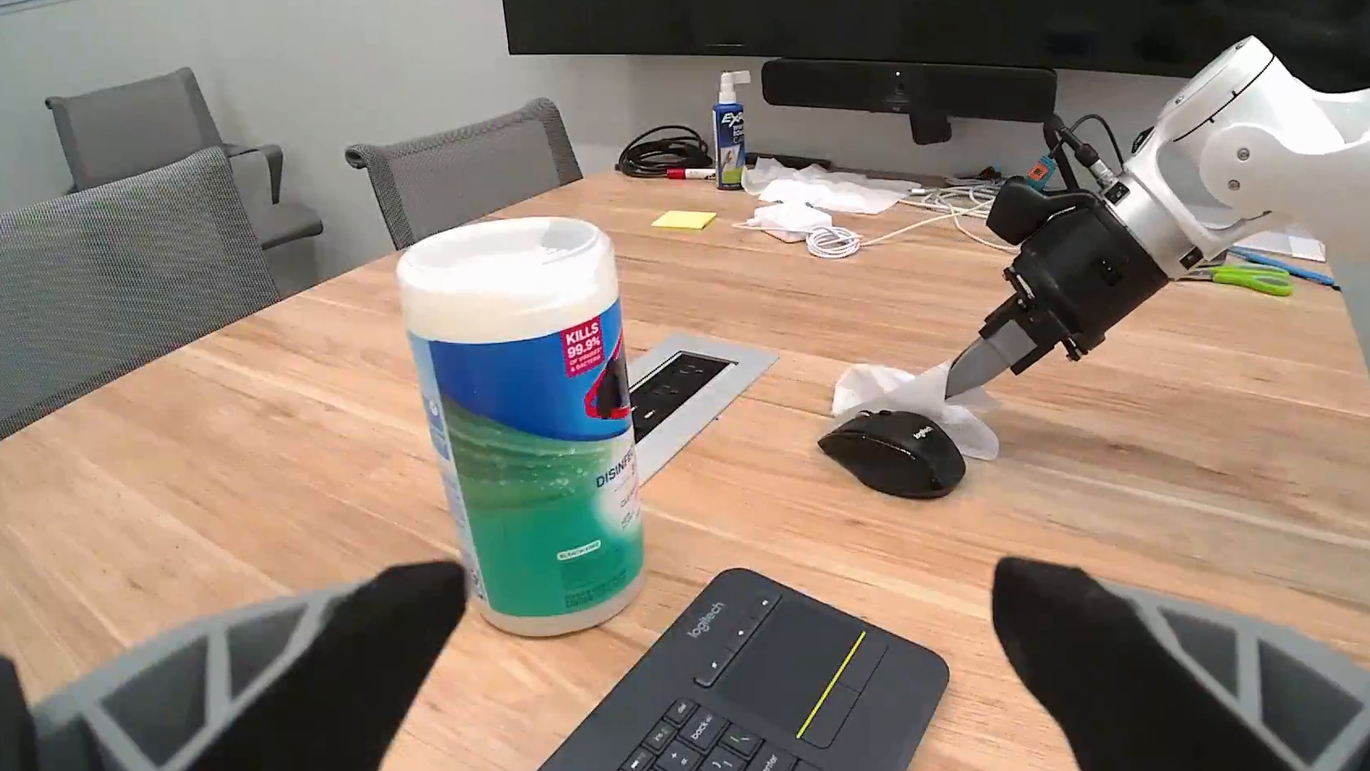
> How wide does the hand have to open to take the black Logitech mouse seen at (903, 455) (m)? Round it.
around 0.08m
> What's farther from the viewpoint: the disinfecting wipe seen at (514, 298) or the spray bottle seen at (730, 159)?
the spray bottle
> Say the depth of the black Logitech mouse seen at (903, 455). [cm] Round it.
around 52cm
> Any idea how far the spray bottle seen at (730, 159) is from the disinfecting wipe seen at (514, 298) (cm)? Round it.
around 101cm
